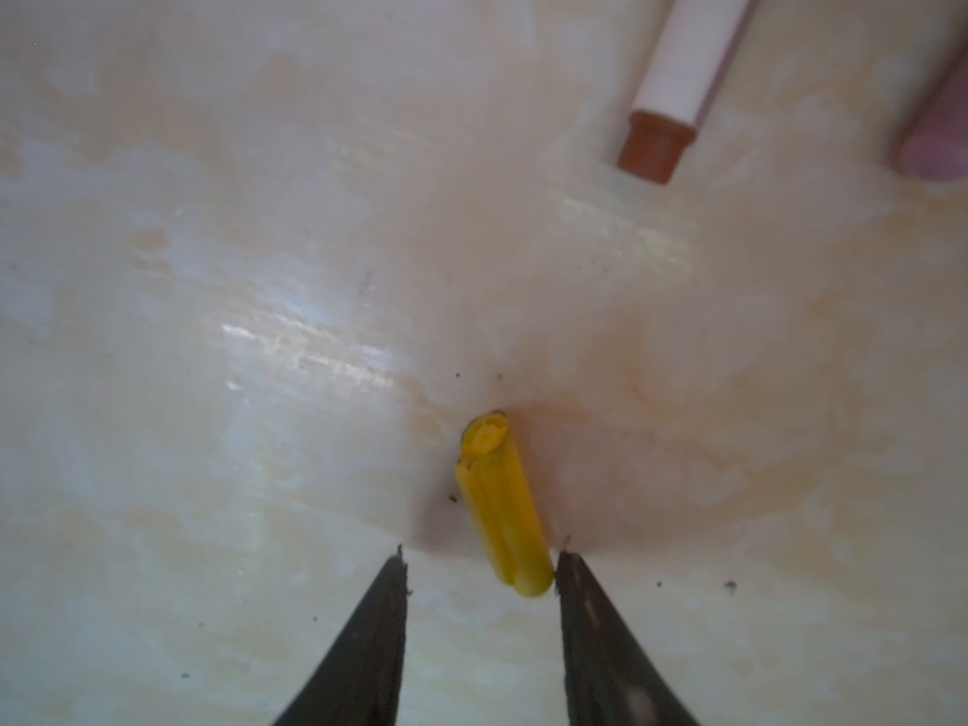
far object the red cap located at x=659, y=140 vs the yellow cap located at x=489, y=472 - The yellow cap
length of the yellow cap located at x=489, y=472 - 0.04 meters
